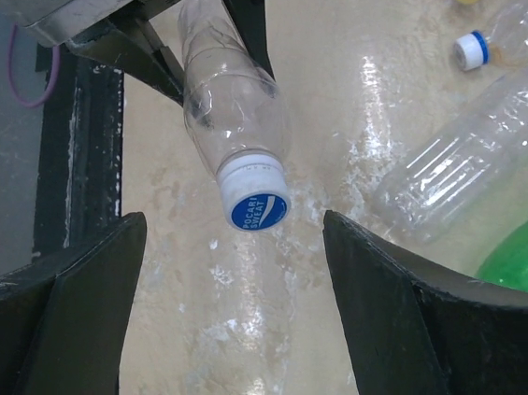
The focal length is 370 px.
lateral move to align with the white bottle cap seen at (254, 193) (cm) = right 0.9
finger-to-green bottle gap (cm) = 22.8
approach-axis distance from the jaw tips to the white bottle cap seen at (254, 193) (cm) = 1.0
